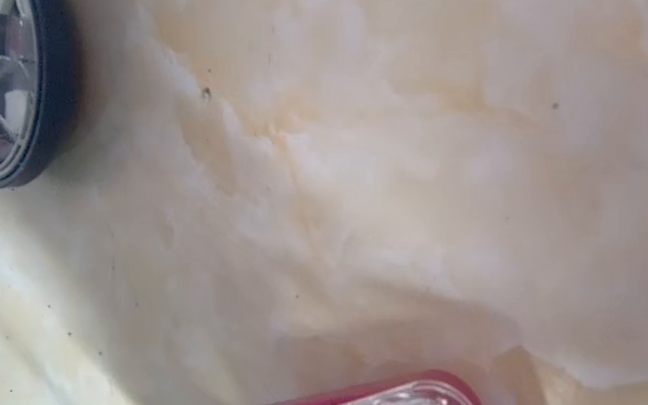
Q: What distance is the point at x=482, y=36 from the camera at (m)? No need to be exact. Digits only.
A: 0.11
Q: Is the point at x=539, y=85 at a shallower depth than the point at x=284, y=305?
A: yes
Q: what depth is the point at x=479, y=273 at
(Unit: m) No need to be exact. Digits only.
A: 0.11
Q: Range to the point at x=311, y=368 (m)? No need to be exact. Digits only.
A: 0.14
